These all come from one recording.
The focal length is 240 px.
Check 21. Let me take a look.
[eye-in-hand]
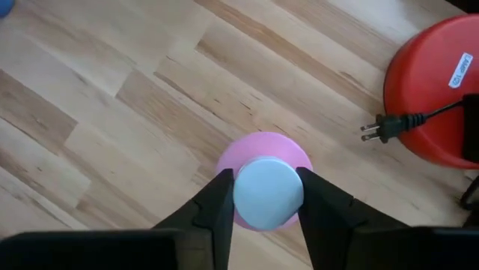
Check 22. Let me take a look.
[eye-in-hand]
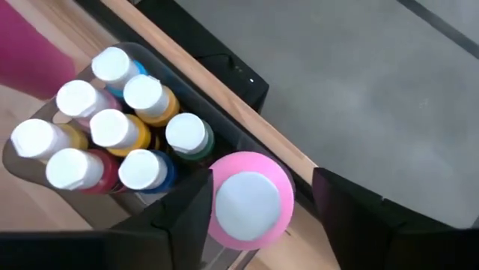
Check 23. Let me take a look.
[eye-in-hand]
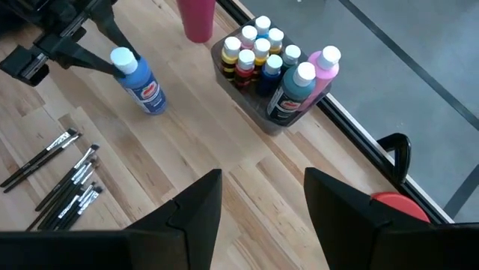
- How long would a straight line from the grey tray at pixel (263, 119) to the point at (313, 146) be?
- ~13.0cm
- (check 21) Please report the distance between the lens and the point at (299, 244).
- ~25.0cm
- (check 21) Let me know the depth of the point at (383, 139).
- ~22.5cm
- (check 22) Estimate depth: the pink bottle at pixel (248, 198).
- ~9.6cm
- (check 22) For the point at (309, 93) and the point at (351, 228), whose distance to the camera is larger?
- the point at (309, 93)
